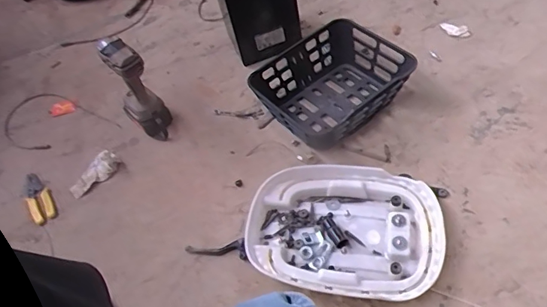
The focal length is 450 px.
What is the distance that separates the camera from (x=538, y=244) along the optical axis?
842 millimetres

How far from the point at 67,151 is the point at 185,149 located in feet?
0.98

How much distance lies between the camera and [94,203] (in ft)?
3.34

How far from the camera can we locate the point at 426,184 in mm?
908

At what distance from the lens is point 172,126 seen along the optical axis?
3.711 feet

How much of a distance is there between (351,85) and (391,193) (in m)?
0.34

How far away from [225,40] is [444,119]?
0.63 m

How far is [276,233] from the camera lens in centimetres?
90.4

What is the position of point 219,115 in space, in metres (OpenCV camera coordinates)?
(-0.134, -0.095, 1.135)

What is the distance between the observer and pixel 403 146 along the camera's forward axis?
3.317 feet

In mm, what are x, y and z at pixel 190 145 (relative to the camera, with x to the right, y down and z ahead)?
(-198, -19, 1086)

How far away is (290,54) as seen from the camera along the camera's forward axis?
3.590ft

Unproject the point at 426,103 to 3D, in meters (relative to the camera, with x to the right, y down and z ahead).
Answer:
(0.365, -0.119, 1.084)

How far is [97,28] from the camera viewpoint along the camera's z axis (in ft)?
4.33

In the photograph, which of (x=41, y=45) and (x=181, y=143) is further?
(x=41, y=45)

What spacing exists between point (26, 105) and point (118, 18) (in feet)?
1.21

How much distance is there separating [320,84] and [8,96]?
854mm

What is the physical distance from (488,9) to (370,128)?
0.56m

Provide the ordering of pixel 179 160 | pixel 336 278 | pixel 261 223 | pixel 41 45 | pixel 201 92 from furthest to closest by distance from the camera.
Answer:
pixel 41 45 > pixel 201 92 > pixel 179 160 > pixel 261 223 > pixel 336 278

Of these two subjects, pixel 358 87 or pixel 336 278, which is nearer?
pixel 336 278

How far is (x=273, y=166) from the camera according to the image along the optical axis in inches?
40.49

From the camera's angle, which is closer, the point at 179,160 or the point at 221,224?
the point at 221,224

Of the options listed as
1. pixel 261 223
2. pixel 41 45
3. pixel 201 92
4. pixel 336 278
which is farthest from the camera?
pixel 41 45
